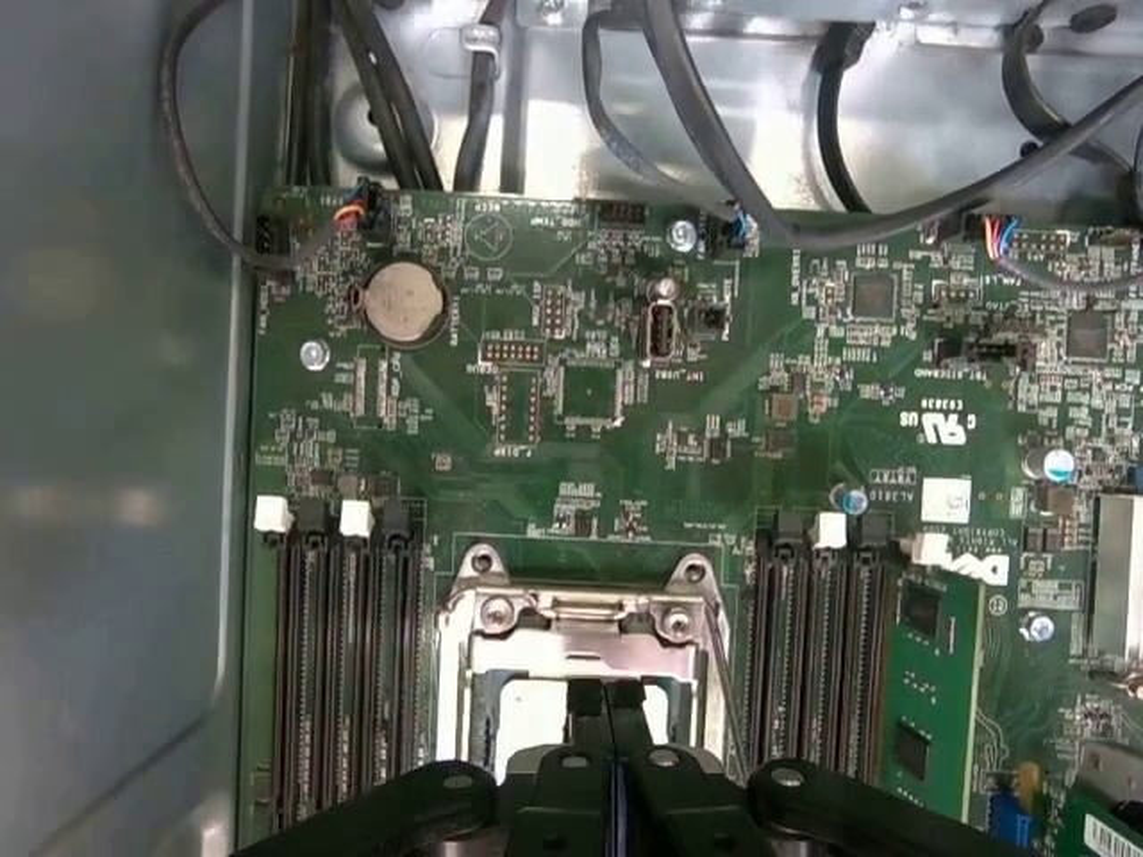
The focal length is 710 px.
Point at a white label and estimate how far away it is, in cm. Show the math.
Pixel: (947, 499)
Edges: (922, 501), (970, 501)
Apparent size = 970 - 922 = 48 px
Real size ≈ 1.3 cm
Distance from the camera = focal length × real size / apparent size = 710 × 1.3 / 48 = 19.2 cm
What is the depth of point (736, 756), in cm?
18.6
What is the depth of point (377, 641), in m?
0.18
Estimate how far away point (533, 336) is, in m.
0.19
